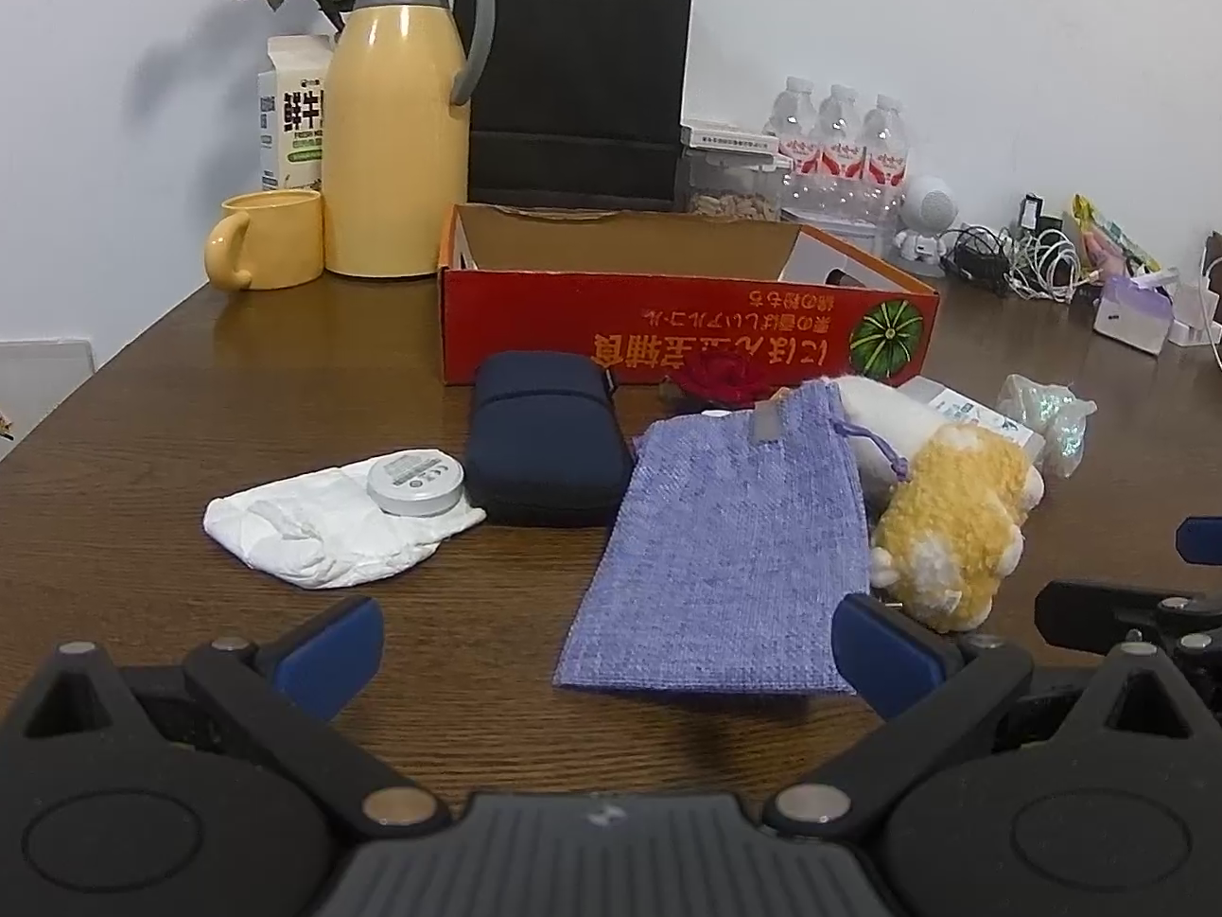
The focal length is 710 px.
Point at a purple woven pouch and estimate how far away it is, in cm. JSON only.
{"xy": [736, 547], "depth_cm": 24.2}
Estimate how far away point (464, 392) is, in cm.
40.5
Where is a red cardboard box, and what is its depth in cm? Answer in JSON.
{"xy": [637, 290], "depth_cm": 40.0}
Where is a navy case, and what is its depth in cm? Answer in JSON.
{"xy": [547, 453], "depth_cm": 29.6}
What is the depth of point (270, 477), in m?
0.306
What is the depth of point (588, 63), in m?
0.671
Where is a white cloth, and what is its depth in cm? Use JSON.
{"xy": [316, 530], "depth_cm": 25.3}
